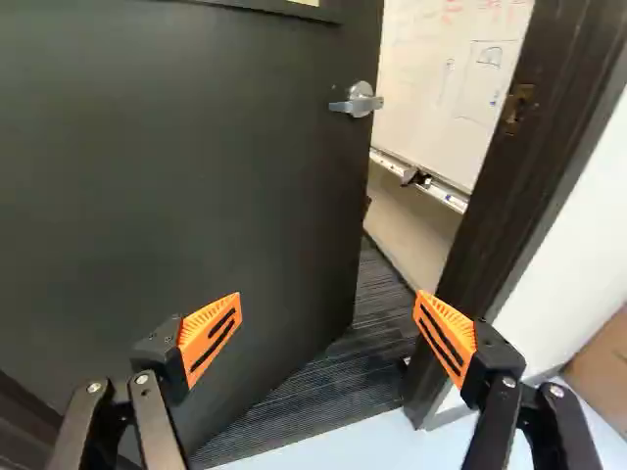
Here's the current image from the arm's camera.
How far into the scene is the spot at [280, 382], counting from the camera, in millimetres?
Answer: roughly 986 mm
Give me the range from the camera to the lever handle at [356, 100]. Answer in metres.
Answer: roughly 0.532 m
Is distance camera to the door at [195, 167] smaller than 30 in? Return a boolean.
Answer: true
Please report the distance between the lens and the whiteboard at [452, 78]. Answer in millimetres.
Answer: roughly 821 mm
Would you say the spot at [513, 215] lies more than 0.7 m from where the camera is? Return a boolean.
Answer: false
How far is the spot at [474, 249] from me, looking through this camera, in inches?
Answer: roughly 18.1 in
